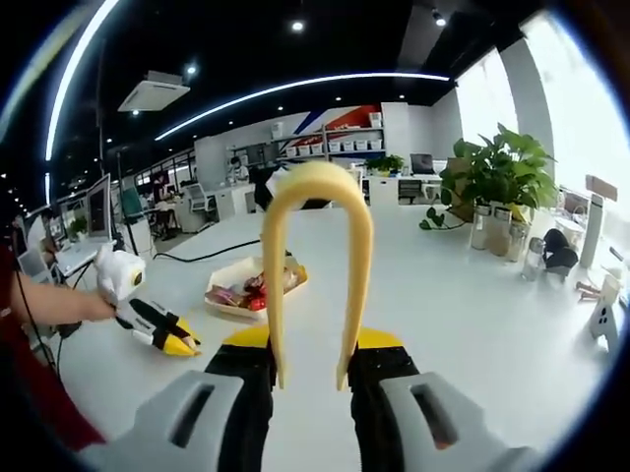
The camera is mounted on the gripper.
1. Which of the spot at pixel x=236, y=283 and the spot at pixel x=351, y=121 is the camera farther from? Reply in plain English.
Farther: the spot at pixel x=351, y=121
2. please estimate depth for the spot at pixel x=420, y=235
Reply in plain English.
Close to 584 mm.
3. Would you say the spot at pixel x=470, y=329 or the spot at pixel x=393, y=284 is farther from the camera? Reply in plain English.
The spot at pixel x=393, y=284 is more distant.
